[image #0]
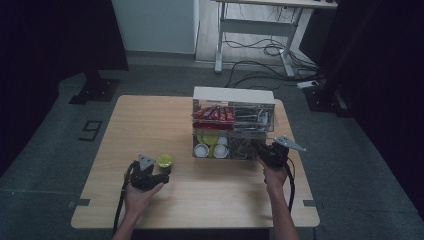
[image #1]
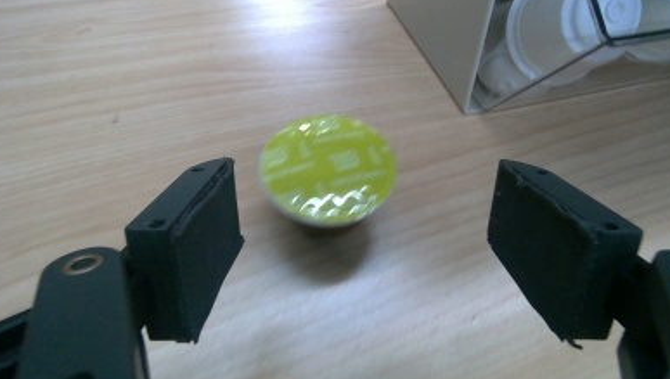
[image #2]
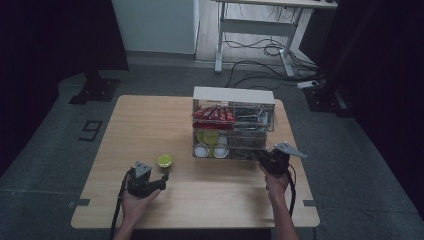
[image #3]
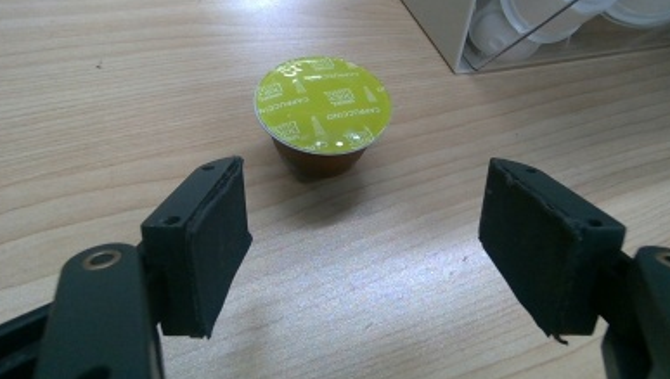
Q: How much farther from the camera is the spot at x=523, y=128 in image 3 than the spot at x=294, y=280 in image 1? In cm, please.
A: 4.2
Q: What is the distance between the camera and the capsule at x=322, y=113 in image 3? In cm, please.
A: 14.2
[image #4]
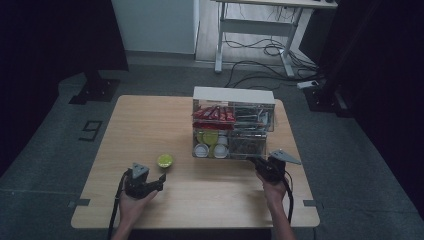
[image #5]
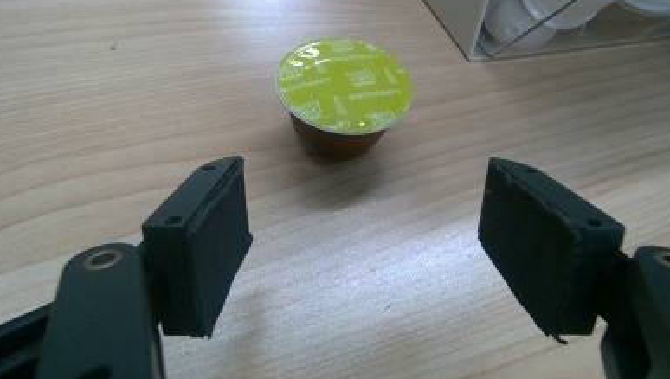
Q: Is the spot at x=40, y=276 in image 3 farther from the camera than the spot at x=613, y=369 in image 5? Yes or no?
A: yes
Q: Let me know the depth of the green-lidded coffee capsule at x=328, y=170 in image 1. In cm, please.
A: 14.6
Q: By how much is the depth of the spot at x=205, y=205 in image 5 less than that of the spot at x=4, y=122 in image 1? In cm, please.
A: 12.0
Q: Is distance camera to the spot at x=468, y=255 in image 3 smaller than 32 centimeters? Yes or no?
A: yes
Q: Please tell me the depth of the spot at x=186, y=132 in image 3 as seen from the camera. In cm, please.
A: 17.7
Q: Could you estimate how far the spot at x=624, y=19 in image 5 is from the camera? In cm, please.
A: 22.2
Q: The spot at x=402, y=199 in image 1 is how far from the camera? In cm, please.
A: 18.3
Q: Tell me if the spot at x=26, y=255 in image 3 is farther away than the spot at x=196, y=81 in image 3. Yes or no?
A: no
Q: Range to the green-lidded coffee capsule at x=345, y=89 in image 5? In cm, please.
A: 14.2
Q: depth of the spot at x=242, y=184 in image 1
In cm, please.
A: 18.4
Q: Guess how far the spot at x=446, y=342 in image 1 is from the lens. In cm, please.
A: 14.7
